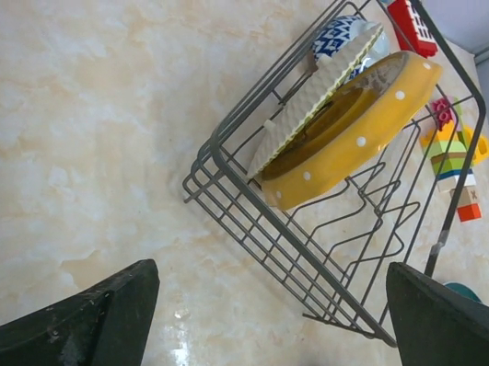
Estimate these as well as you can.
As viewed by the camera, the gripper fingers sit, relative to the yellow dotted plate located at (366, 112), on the left.
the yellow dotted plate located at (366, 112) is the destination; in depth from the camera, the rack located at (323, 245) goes closer
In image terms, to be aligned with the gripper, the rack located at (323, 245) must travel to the left.
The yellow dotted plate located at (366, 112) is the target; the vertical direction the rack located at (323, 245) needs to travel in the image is up.
